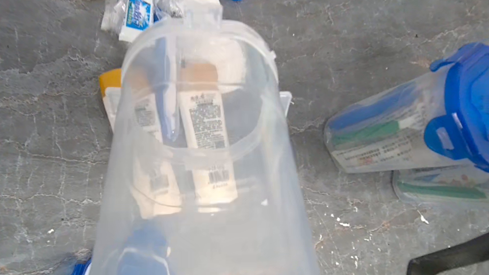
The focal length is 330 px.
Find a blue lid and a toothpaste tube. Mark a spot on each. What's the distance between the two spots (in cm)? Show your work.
Blue lid: at (479, 131), depth ≈ 23.3 cm
Toothpaste tube: at (139, 13), depth ≈ 27.9 cm
Offset in the image plane ≈ 27.0 cm
Depth offset = 27.9 - 23.3 = 4.6 cm
Distance = √(offset in the image plane² + depth offset²) = √(27.0² + 4.6²) = 27.4 cm
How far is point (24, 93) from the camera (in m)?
0.267
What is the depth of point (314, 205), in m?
0.356
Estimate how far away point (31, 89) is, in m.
0.269
